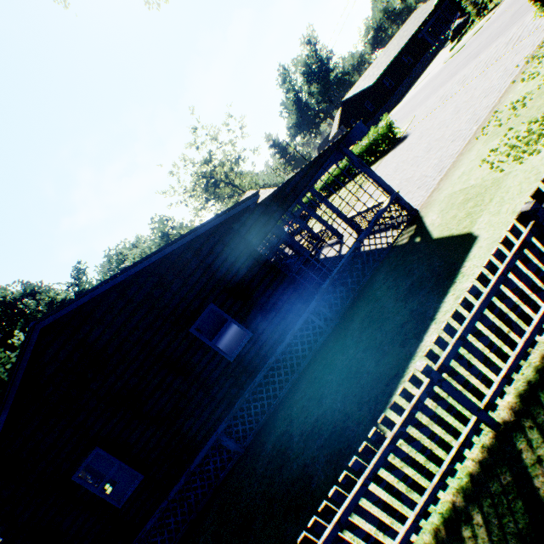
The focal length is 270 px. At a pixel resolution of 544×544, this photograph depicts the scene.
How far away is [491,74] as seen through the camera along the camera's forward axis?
12.5 m

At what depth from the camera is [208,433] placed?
26.4ft

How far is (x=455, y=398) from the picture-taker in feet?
10.5

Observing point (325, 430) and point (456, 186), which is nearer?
point (325, 430)

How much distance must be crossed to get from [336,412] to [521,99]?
35.5 ft

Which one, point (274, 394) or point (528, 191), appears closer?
point (528, 191)

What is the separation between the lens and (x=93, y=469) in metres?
10.4

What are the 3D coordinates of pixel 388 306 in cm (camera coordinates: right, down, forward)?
(299, 88, 697)

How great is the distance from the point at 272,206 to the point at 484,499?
7015 millimetres

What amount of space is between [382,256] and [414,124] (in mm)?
15580

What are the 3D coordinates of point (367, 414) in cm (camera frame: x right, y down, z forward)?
(182, 271, 517)

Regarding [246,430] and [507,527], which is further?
[246,430]

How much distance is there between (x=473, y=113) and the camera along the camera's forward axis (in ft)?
36.2

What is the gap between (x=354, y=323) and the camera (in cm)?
786

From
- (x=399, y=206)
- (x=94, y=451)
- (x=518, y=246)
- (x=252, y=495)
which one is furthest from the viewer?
(x=399, y=206)

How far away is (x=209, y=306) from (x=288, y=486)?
474 centimetres

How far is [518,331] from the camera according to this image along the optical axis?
3.47 m

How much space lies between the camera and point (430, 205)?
8.81 meters

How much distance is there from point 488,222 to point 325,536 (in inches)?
255

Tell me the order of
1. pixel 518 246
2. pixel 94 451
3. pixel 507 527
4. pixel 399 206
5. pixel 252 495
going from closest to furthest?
pixel 507 527 < pixel 518 246 < pixel 252 495 < pixel 94 451 < pixel 399 206

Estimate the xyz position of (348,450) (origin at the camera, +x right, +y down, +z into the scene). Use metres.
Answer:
(1.40, 3.27, 4.96)

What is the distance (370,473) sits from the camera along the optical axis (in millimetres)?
3076

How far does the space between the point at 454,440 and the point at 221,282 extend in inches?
248
